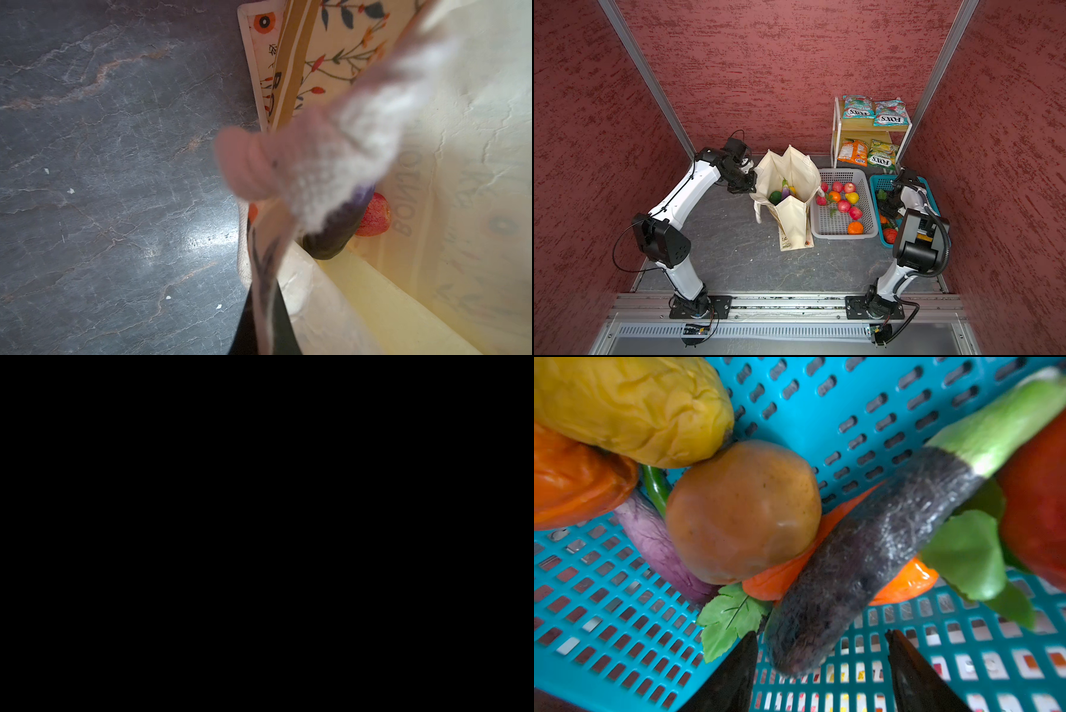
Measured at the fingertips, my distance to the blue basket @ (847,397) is 4.2 inches.
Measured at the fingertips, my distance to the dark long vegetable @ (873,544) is 2.1 inches.
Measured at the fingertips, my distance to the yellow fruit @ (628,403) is 4.3 inches.
